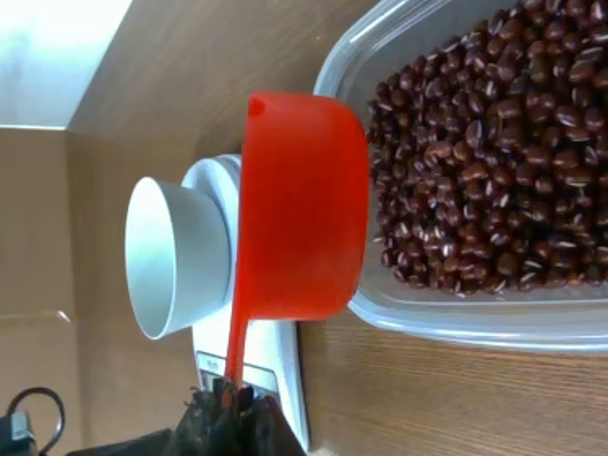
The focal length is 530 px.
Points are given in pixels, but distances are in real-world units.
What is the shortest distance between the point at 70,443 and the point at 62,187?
0.550m

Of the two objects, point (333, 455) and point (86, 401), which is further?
point (86, 401)

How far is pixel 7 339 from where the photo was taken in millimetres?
1011

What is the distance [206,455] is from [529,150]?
0.146 m

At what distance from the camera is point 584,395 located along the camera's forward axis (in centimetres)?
21.3

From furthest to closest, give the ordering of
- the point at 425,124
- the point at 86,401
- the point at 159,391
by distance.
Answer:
the point at 86,401, the point at 159,391, the point at 425,124

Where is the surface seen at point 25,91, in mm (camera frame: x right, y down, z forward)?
(-517, -253, 920)

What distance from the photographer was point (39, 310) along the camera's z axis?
1.052 m

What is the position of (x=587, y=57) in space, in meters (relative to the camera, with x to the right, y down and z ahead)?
(0.082, -0.050, 0.163)

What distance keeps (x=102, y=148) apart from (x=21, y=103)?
27.2cm

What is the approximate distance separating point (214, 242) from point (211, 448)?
294 millimetres

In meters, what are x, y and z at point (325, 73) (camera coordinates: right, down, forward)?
(0.008, -0.062, 0.216)

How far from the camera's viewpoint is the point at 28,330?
1.034m

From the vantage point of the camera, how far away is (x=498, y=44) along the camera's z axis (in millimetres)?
183

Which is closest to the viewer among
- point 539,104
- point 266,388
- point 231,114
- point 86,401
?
point 539,104

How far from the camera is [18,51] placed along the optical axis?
774mm

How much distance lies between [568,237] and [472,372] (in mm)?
105

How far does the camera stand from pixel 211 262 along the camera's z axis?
35.6 cm

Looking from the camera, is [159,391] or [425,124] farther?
[159,391]

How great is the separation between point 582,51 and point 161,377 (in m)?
0.574

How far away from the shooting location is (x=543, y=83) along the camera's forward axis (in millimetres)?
172

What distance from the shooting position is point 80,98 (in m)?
0.978

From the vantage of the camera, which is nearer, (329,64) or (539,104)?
(539,104)
